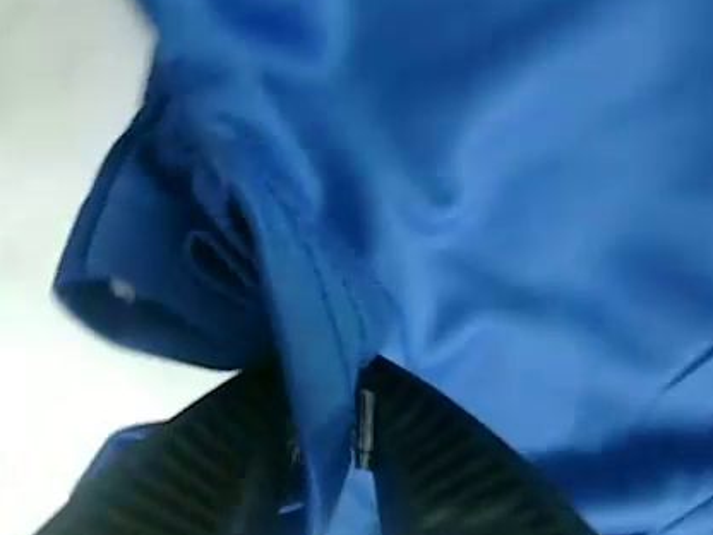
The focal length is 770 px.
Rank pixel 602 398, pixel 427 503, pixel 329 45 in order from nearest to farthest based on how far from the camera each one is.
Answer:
pixel 427 503 → pixel 329 45 → pixel 602 398

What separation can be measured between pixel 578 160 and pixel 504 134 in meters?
0.018

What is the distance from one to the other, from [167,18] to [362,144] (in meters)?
0.044

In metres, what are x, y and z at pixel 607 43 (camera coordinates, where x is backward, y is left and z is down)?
(-0.149, -0.049, -0.043)

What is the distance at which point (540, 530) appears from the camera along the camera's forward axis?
88mm

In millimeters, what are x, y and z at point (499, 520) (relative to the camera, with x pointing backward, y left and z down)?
(-90, -17, 29)

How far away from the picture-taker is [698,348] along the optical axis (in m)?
0.178

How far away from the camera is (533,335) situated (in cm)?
17.4

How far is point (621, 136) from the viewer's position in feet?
0.521

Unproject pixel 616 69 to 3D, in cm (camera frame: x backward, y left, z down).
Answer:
(-15.2, -5.1, -3.9)

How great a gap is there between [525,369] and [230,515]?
101 millimetres

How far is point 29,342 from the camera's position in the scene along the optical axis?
0.176 m

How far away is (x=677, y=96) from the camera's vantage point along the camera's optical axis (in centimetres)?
15.5

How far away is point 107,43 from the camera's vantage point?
0.503 ft

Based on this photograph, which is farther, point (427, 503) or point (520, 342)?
point (520, 342)

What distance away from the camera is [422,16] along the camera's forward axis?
14.8 cm

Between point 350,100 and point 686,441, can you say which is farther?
point 686,441

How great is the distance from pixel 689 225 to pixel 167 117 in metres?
0.112

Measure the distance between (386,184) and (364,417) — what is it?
5.6cm

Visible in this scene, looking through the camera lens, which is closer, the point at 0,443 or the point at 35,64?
the point at 35,64

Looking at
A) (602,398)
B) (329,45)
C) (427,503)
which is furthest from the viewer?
(602,398)

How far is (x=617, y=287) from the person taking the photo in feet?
0.563

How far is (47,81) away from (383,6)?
0.225 ft
